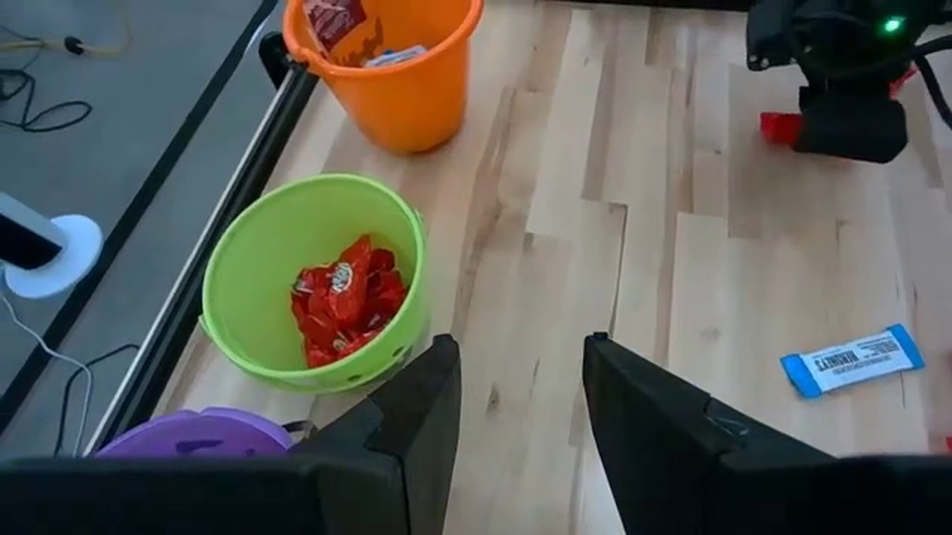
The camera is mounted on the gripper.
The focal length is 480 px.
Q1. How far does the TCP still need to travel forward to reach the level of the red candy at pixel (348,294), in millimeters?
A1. around 234 mm

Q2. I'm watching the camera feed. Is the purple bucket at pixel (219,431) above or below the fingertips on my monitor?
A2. below

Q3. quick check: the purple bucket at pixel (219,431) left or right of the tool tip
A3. left

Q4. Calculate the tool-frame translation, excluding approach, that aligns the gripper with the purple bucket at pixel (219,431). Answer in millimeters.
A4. left 163 mm and down 127 mm

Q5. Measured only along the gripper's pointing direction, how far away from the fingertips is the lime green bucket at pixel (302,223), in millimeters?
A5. around 263 mm

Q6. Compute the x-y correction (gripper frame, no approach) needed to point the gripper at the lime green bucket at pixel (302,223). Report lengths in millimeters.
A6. left 148 mm and down 35 mm

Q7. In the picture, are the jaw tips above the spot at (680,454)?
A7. yes

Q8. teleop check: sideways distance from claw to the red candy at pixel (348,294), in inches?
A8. left 4.3 in

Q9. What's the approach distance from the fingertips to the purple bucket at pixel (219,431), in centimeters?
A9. around 13.3 cm

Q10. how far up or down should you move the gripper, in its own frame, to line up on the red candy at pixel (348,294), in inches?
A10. down 3.2 in

